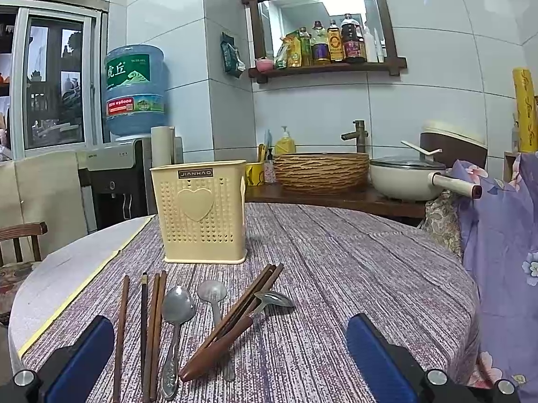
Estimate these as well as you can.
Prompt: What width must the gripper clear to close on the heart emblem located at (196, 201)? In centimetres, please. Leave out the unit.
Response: 5.6

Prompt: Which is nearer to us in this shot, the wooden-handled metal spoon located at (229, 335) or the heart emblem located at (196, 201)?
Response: wooden-handled metal spoon

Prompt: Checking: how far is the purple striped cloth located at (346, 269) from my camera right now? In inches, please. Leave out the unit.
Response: 15.6

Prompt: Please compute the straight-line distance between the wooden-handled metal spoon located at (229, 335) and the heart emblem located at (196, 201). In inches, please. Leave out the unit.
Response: 9.0

